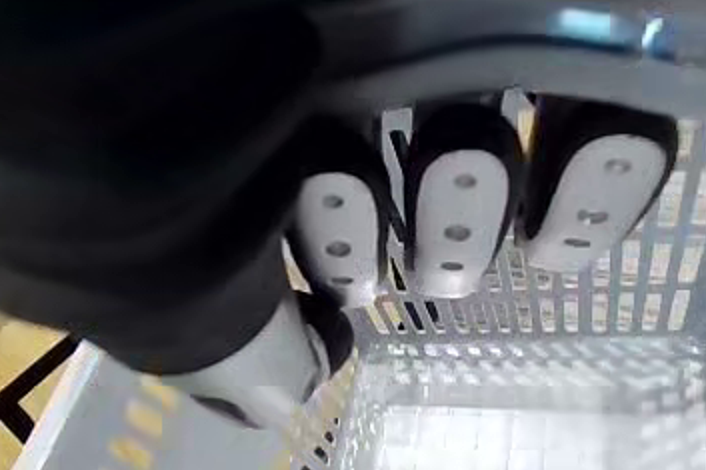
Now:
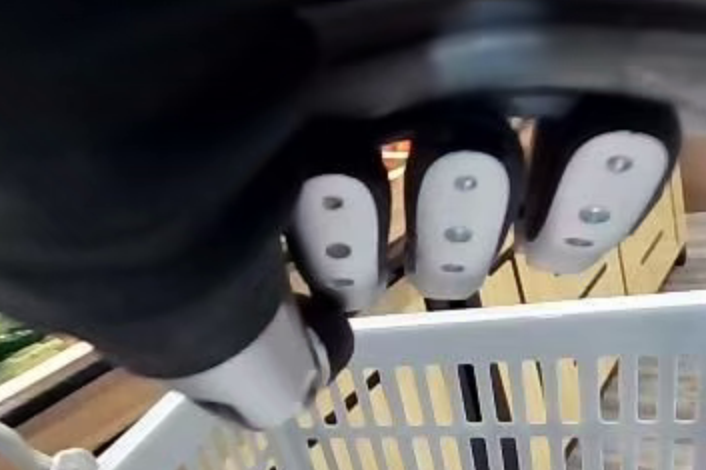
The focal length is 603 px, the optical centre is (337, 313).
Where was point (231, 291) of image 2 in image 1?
on the gripper
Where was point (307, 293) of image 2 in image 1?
on the gripper
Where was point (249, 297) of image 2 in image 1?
on the gripper
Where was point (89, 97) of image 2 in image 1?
on the gripper
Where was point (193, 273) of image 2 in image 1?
on the gripper
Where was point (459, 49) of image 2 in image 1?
moved
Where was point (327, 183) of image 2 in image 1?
on the gripper
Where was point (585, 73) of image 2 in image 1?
on the gripper
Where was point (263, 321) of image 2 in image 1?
on the gripper
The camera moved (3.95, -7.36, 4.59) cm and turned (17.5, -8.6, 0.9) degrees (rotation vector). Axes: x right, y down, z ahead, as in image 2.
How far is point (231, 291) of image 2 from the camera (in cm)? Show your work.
Match in image 1: it moves with the camera, so can't triangulate
Depth ≈ 7.1 cm
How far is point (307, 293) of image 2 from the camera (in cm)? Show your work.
Match in image 1: it moves with the camera, so can't triangulate
Depth ≈ 10.9 cm
